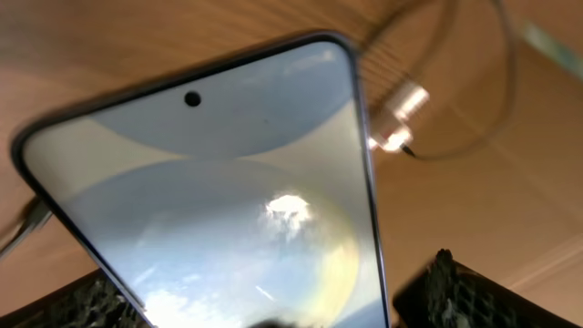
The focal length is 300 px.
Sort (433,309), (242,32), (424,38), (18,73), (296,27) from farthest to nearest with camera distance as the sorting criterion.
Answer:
(424,38) > (296,27) > (242,32) > (433,309) > (18,73)

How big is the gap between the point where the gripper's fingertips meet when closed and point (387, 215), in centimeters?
82.6

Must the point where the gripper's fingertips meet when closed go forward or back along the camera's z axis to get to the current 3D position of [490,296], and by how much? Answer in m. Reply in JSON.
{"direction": "back", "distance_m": 0.026}

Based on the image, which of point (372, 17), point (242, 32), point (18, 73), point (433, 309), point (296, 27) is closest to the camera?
point (18, 73)

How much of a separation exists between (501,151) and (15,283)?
0.902 m

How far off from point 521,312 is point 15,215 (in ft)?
0.831

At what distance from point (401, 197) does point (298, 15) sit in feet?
2.427

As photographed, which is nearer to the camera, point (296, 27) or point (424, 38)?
point (296, 27)

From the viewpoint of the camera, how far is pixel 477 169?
75.5 cm

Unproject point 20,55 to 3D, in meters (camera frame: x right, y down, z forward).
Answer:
(-0.113, -0.045, 0.122)

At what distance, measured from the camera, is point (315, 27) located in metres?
0.223

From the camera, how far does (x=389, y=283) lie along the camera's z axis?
86.2 cm

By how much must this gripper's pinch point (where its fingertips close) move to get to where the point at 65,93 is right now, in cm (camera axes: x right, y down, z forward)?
(-11.1, -6.9, 4.9)

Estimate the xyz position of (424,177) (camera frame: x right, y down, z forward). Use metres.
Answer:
(0.364, 0.035, 0.817)

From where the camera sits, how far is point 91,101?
15.7 cm

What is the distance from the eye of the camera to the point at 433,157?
0.807 meters

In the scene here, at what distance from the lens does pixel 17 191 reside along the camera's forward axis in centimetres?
17.2

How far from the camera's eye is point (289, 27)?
0.676 feet

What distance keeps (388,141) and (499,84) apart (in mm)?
492

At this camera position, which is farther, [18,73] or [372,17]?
[372,17]

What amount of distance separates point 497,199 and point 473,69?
1.073ft

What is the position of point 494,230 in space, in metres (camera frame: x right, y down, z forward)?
(0.506, 0.164, 0.735)

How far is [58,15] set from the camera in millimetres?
119

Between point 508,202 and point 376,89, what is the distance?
1.853 feet

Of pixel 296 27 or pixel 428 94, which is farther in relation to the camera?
pixel 428 94

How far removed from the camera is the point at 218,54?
185 mm

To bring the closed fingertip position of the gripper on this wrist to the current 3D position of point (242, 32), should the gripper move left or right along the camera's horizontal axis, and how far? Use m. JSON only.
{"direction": "left", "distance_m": 0.030}
